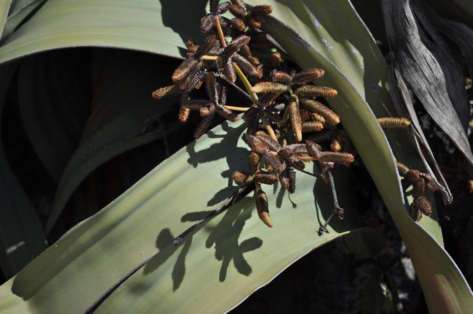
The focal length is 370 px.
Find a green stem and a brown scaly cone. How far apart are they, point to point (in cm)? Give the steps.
Green stem: pixel (246, 83), depth ≈ 23.9 cm
Brown scaly cone: pixel (263, 207), depth ≈ 21.7 cm
Gap in the image plane ≈ 7.7 cm
Depth gap = 23.9 − 21.7 = 2.2 cm
Total distance = √(gap in the image plane² + depth gap²) = √(7.7² + 2.2²) = 8.0 cm
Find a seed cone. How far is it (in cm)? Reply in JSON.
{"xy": [295, 117], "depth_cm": 21.7}
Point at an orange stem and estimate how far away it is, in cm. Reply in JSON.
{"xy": [220, 31], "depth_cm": 23.6}
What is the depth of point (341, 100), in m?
0.250
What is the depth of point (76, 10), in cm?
27.9
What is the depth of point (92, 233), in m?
0.232
